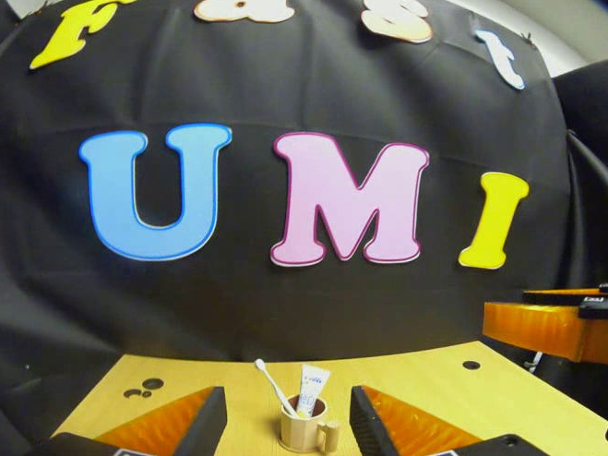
The spot at pixel (105,186) is at a depth of 53.4 cm.
The spot at pixel (433,381) is at a depth of 59.5 cm.
The spot at pixel (231,219) is at a depth of 60.2 cm.
The spot at pixel (272,67) is at a depth of 56.8 cm.
The spot at pixel (226,267) is at a depth of 62.0 cm.
The spot at pixel (70,234) is at a depth of 53.2 cm.
In camera coordinates, the spot at pixel (223,379) has a depth of 60.7 cm.
The distance of the spot at pixel (433,381) from the spot at pixel (70,234) is about 97.4 cm.
